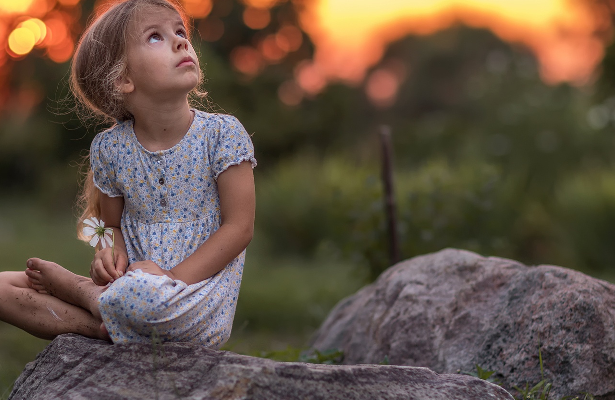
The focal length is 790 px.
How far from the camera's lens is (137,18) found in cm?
280

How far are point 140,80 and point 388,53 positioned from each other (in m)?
38.5

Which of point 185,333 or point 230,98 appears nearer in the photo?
point 185,333

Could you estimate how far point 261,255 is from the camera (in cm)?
987

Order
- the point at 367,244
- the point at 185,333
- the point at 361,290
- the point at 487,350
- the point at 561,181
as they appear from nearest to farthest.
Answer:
the point at 185,333
the point at 487,350
the point at 361,290
the point at 367,244
the point at 561,181

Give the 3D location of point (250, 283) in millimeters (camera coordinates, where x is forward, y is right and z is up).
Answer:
(7633, -551, -807)

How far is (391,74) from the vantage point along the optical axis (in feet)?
129

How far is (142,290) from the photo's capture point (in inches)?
100

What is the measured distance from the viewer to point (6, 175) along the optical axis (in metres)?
15.8

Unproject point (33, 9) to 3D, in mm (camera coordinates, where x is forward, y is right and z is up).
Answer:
(15054, -5276, 3673)

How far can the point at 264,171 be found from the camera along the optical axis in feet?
40.1

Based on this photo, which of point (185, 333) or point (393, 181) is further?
point (393, 181)

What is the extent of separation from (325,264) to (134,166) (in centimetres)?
624

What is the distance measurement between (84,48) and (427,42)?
37081 millimetres

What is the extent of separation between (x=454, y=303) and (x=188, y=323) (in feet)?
4.23

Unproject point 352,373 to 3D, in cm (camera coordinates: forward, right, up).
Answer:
(260, 15, -57)

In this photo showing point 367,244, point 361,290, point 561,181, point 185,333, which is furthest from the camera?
point 561,181

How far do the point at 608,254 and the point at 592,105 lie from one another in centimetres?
581

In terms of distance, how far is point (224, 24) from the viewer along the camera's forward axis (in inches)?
591

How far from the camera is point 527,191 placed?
451 inches

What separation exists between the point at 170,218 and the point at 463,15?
41778mm

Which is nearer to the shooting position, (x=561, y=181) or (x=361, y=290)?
(x=361, y=290)

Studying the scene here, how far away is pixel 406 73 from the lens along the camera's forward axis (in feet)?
125
